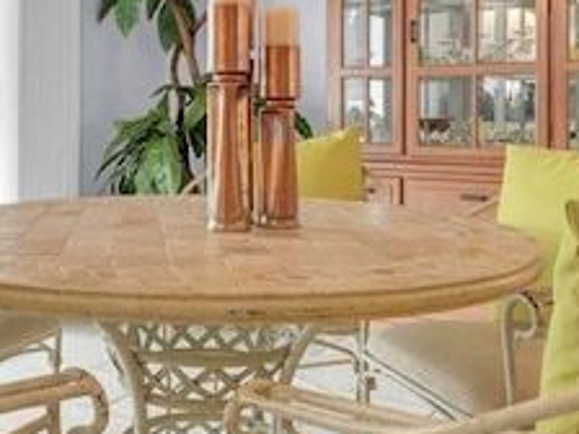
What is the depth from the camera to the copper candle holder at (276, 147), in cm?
155.5
